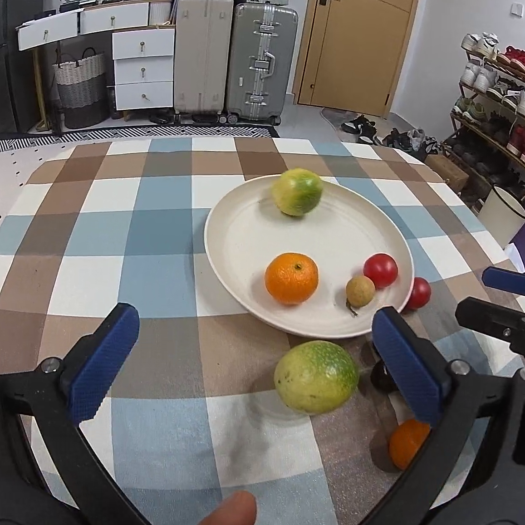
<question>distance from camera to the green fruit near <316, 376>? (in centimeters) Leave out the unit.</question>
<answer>15.1</answer>
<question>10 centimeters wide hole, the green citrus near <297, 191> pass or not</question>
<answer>yes</answer>
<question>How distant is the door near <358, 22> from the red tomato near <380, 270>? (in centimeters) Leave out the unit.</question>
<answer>239.2</answer>
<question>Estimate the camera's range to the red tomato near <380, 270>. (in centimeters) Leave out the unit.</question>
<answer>25.2</answer>
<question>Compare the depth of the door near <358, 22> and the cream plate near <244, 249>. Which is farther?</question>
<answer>door</answer>
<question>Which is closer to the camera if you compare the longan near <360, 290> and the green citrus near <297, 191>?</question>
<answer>longan</answer>
